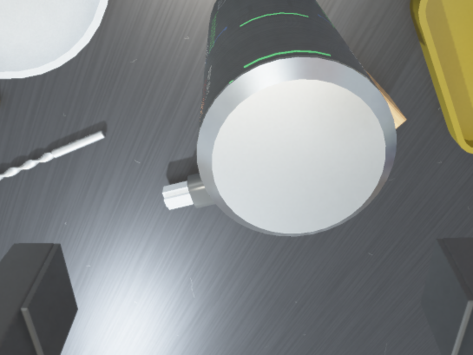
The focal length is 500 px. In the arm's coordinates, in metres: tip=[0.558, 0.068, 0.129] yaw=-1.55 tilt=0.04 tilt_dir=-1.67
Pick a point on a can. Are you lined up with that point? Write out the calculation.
Can: at (288, 118)
Where the gripper would land: (243, 163)
Offset right in the picture ≈ 0.011 m
Offset up in the picture ≈ 0.013 m
Picture right, in the arm's axes = (cos(yaw), sin(yaw)) = (cos(-1.55), sin(-1.55)) = (0.021, -1.000)
Picture up, in the arm's axes = (-sin(yaw), cos(yaw)) = (1.000, 0.021)
Move = offset right × picture right + offset up × picture up = 0.011 × (0.021, -1.000) + 0.013 × (1.000, 0.021) = (0.013, -0.011) m
New position = tip + move = (0.558, 0.068) + (0.013, -0.011) = (0.571, 0.057) m
Distance to move = √(0.013² + (-0.011)²) = 0.017 m
Lined up (within 0.02 m)? 0.017 < 0.02, so yes
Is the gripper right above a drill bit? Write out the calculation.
Drill bit: at (53, 154)
Where the gripper would land: (243, 163)
Offset right in the picture ≈ -0.098 m
Offset up in the picture ≈ -0.062 m
Picture right, in the arm's axes = (cos(yaw), sin(yaw)) = (cos(-1.55), sin(-1.55)) = (0.021, -1.000)
Picture up, in the arm's axes = (-sin(yaw), cos(yaw)) = (1.000, 0.021)
Move = offset right × picture right + offset up × picture up = -0.098 × (0.021, -1.000) + (-0.062) × (1.000, 0.021) = (-0.064, 0.097) m
New position = tip + move = (0.558, 0.068) + (-0.064, 0.097) = (0.494, 0.165) m
Distance to move = √((-0.064)² + 0.097²) = 0.116 m
Lined up (within 0.02 m)? 0.116 ≥ 0.02, so no
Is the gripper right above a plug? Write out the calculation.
Plug: at (187, 193)
Where the gripper would land: (243, 163)
Offset right in the picture ≈ -0.029 m
Offset up in the picture ≈ -0.084 m
Picture right, in the arm's axes = (cos(yaw), sin(yaw)) = (cos(-1.55), sin(-1.55)) = (0.021, -1.000)
Picture up, in the arm's axes = (-sin(yaw), cos(yaw)) = (1.000, 0.021)
Move = offset right × picture right + offset up × picture up = -0.029 × (0.021, -1.000) + (-0.084) × (1.000, 0.021) = (-0.085, 0.027) m
New position = tip + move = (0.558, 0.068) + (-0.085, 0.027) = (0.473, 0.095) m
Distance to move = √((-0.085)² + 0.027²) = 0.089 m
Lined up (within 0.02 m)? 0.089 ≥ 0.02, so no
